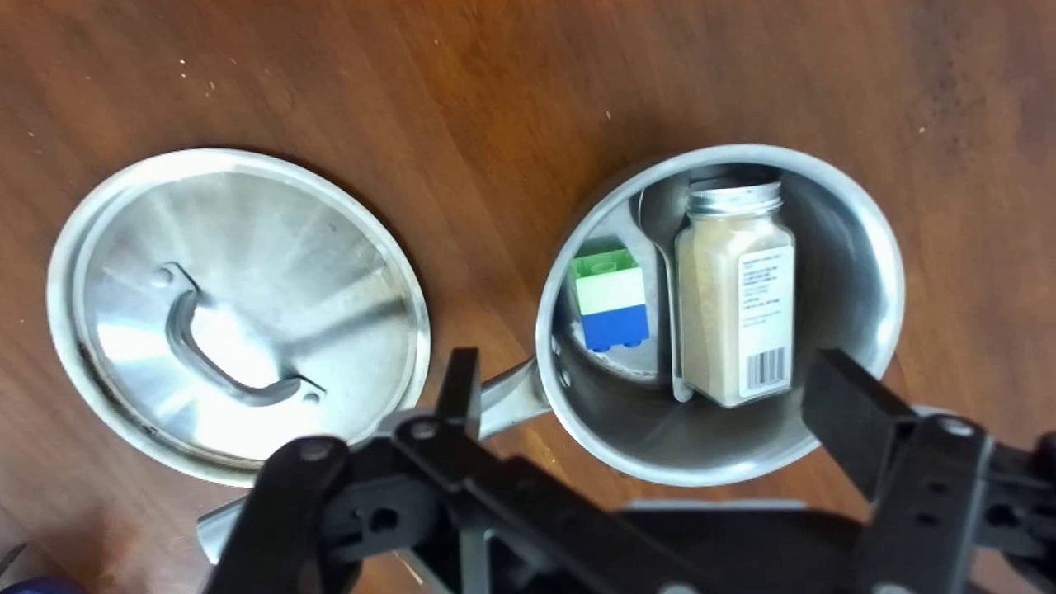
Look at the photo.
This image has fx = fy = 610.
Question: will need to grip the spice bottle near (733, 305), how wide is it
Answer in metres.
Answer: Somewhere near 0.054 meters.

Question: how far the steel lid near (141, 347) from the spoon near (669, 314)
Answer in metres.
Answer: Just about 0.283 meters.

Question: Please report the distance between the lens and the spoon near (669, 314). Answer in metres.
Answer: Estimated at 0.311 meters.

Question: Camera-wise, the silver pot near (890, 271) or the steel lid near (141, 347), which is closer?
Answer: The silver pot is the nearer one.

